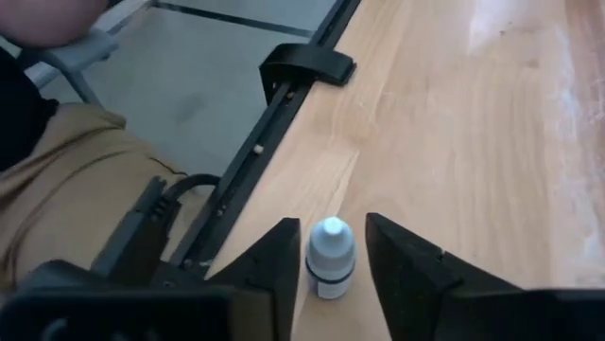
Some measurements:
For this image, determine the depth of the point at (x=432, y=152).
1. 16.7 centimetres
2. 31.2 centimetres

1.

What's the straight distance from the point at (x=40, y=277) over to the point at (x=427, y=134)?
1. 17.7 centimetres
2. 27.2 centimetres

1.

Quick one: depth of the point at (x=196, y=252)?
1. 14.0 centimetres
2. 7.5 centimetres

1.

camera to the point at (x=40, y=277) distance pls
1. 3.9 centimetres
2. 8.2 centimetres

2.

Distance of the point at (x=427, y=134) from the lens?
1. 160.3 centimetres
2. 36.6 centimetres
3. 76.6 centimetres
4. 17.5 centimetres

4.

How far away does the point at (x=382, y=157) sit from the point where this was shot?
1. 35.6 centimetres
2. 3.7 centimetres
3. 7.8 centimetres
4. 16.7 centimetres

4.

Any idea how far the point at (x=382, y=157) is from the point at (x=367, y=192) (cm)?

2.4 centimetres.

